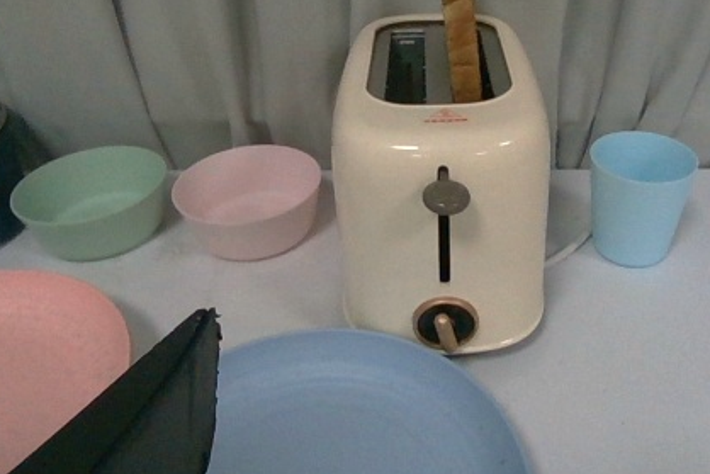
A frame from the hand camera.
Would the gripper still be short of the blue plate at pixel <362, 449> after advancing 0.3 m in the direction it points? no
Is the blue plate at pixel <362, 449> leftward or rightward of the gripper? Left, no doubt.
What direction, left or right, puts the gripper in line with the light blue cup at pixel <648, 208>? Right for the light blue cup at pixel <648, 208>.
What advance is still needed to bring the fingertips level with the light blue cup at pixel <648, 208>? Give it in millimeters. Around 319 mm to go.
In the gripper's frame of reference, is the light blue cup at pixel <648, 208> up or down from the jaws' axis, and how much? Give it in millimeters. It's 196 mm down.
